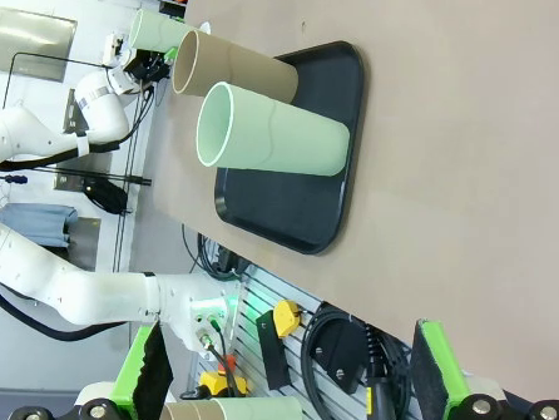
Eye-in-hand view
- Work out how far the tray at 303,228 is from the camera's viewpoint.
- Close to 575 millimeters.
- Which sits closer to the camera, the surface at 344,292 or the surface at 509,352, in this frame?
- the surface at 509,352
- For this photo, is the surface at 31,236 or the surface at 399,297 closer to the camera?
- The surface at 399,297, I think.
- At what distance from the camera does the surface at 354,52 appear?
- Somewhere near 506 millimeters.
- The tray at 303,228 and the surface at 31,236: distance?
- Estimated: 3825 millimeters.
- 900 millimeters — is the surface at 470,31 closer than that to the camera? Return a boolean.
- True
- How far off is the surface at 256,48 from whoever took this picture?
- 745 millimeters.
